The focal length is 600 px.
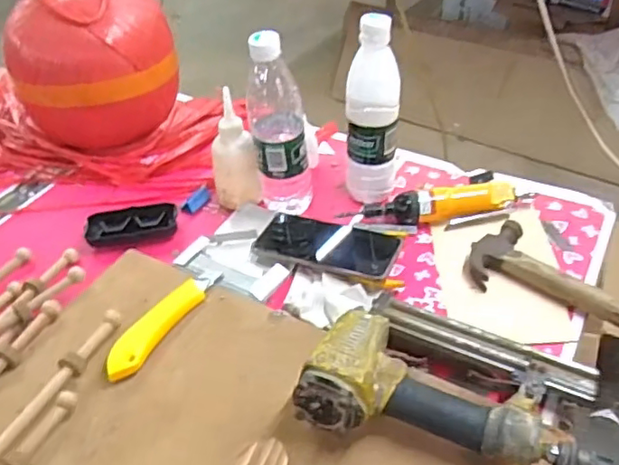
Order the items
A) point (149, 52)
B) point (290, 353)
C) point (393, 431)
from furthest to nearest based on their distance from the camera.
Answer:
point (149, 52) → point (290, 353) → point (393, 431)

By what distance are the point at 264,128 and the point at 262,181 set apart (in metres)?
0.064

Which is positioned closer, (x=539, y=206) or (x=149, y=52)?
(x=539, y=206)

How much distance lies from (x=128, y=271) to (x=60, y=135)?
0.881 ft

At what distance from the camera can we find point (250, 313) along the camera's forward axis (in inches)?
24.38

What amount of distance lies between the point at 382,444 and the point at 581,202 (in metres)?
0.409

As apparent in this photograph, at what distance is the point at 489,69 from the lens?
1740 mm

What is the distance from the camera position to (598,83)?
1.628 metres

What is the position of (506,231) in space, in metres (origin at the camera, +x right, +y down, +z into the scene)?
(0.221, -0.002, 0.676)

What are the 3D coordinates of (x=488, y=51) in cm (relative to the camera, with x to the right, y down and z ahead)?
(51.2, -51.9, 172.4)

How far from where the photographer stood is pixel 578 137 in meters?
1.641

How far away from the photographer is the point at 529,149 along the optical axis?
1.751 m

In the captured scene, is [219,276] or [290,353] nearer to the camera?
[290,353]

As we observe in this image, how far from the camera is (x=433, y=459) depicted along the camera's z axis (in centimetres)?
50.0

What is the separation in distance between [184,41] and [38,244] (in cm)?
195.2

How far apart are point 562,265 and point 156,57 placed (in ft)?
1.917

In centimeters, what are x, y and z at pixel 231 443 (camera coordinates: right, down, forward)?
(-6.6, 17.9, 51.0)

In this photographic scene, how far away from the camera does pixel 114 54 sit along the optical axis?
75.6 centimetres

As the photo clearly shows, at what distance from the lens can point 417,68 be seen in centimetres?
182.0

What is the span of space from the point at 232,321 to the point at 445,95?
4.598 ft

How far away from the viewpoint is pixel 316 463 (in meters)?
0.495

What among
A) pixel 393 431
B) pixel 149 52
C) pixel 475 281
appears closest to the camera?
pixel 393 431

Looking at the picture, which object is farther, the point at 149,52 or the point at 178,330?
the point at 149,52
